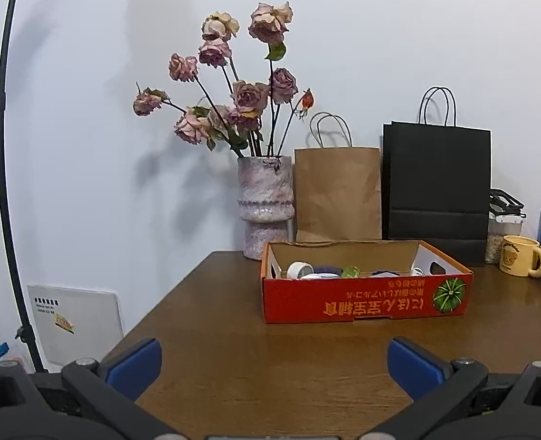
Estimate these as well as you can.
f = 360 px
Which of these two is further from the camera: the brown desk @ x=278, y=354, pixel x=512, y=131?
pixel x=512, y=131
